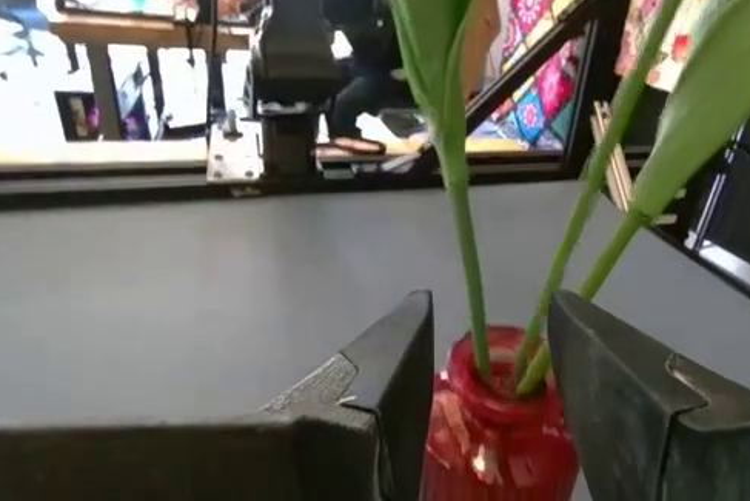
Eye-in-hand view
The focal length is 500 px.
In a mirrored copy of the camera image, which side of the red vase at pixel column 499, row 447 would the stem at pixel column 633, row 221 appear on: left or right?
left

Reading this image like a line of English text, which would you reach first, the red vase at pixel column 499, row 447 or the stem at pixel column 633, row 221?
the red vase

